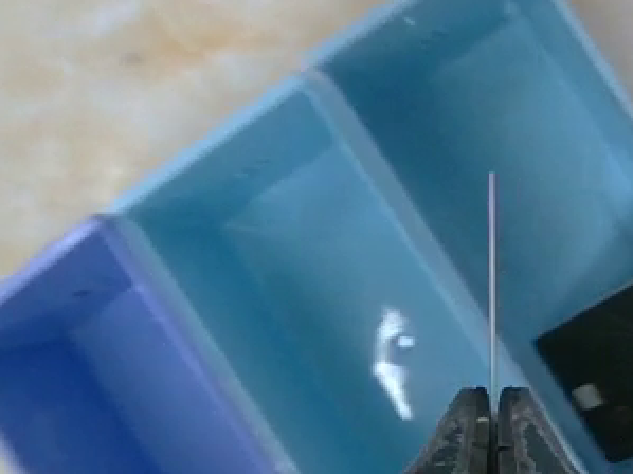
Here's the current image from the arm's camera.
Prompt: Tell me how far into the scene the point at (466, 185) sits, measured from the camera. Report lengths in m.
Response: 0.34 m

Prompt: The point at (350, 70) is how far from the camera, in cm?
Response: 32 cm

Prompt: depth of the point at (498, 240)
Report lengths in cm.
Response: 34 cm

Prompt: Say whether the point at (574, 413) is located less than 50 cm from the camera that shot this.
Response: yes

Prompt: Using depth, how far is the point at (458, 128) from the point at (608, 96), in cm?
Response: 6 cm

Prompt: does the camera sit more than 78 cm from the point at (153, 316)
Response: no

